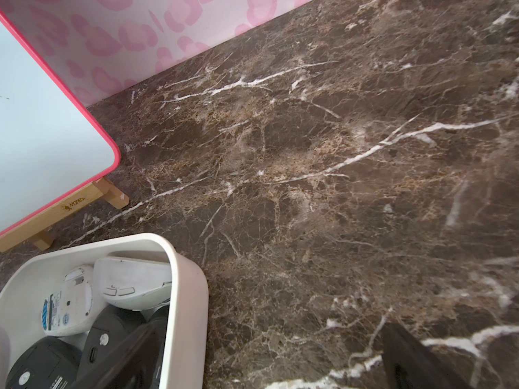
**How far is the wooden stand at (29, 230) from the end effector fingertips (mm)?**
398

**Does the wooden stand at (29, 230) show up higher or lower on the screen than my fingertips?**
higher

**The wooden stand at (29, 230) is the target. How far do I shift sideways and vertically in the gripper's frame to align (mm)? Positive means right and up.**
(-330, -83)

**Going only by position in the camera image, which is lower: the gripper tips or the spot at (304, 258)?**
the gripper tips

